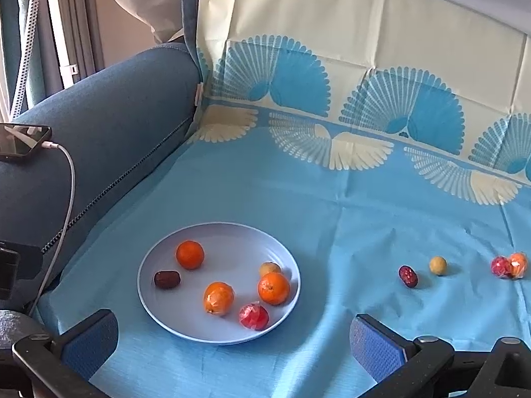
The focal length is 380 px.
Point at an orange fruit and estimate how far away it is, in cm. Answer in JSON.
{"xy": [272, 288], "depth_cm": 42.7}
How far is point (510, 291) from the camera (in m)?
0.439
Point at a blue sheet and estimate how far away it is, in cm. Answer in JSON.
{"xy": [350, 227], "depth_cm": 55.3}
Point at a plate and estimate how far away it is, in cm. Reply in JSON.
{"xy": [236, 250], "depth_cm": 50.5}
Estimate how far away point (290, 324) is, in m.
0.417
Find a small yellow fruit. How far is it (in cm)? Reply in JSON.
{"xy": [437, 263], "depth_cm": 46.7}
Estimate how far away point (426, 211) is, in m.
0.576
